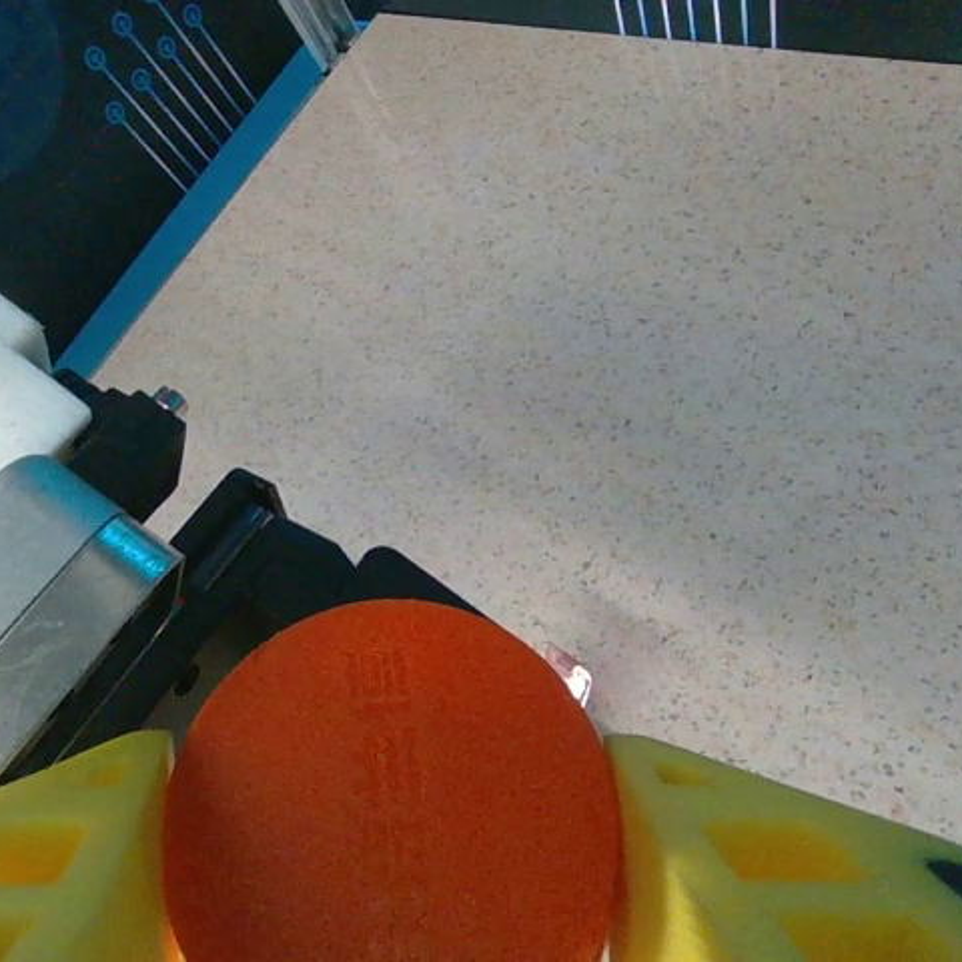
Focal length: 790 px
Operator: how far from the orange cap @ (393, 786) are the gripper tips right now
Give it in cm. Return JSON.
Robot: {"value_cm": 1.7}
